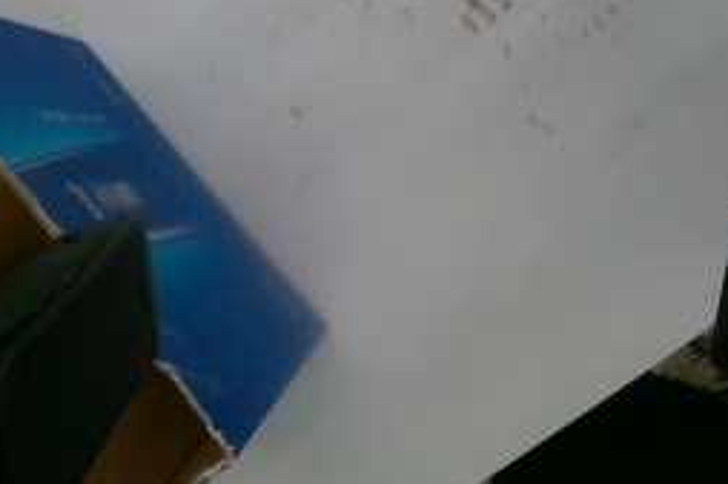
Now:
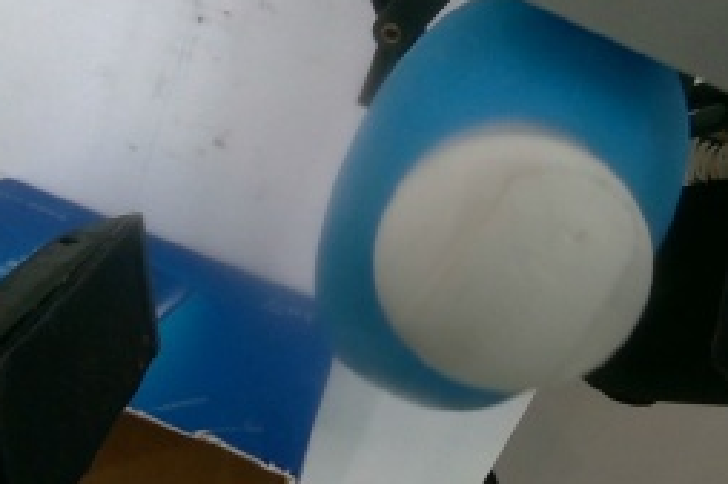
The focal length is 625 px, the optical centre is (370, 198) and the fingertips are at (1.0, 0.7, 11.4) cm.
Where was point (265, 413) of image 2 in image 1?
[229, 382]
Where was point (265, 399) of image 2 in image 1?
[233, 369]
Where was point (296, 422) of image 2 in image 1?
[254, 404]
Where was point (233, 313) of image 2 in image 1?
[230, 272]
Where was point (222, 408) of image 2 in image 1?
[194, 354]
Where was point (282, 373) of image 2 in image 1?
[255, 353]
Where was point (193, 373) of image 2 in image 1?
[179, 306]
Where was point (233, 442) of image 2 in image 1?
[193, 390]
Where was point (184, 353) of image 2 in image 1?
[178, 282]
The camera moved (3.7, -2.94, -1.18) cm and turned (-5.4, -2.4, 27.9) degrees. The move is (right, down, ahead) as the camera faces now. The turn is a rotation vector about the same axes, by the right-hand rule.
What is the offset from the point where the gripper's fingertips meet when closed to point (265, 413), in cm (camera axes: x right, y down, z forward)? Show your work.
Same point in image 1: (229, 382)
Lens distortion: small
Corrected for the turn = (229, 382) rotated by (5.4, 2.4, -27.9) degrees = (344, 357)
Parallax in x = 344 − 265 = 79 px
Pixels from centre = 344 − 370 = -26 px
Depth = (focal length × move right − pixels from centre × move ahead) / parallax = (625 × 3.7 − (-26) × (-1.18)) / 79 = (2312.5 − 30.68) / 79 = 2281.82 / 79 = 28.9 cm
Right of the camera = (x − centre x) × depth / focal length = (265 − 370) × 28.9 / 625 = -4.9 cm
Down from the camera = (y − centre y) × depth / focal length = (413 − 198) × 28.9 / 625 = 9.9 cm
Offset = (right, down, depth) − fingertips = (-4.9, 9.9, 28.9) − (1.0, 0.7, 11.4) = (-5.9, 9.2, 17.5) cm
Would the fingertips close on that exact spot? no
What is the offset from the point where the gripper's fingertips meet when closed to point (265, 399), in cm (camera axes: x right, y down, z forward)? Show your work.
Same point in image 1: (233, 369)
Lens distortion: small
Corrected for the turn = (233, 369) rotated by (5.4, 2.4, -27.9) degrees = (341, 345)
Parallax in x = 341 − 265 = 76 px
Pixels from centre = 341 − 370 = -29 px
Depth = (focal length × move right − pixels from centre × move ahead) / parallax = (625 × 3.7 − (-29) × (-1.18)) / 76 = (2312.5 − 34.22) / 76 = 2278.28 / 76 = 30.0 cm
Right of the camera = (x − centre x) × depth / focal length = (265 − 370) × 30.0 / 625 = -5.0 cm
Down from the camera = (y − centre y) × depth / focal length = (399 − 198) × 30.0 / 625 = 9.6 cm
Offset = (right, down, depth) − fingertips = (-5.0, 9.6, 30.0) − (1.0, 0.7, 11.4) = (-6.0, 8.9, 18.6) cm
Would the fingertips close on that exact spot? no
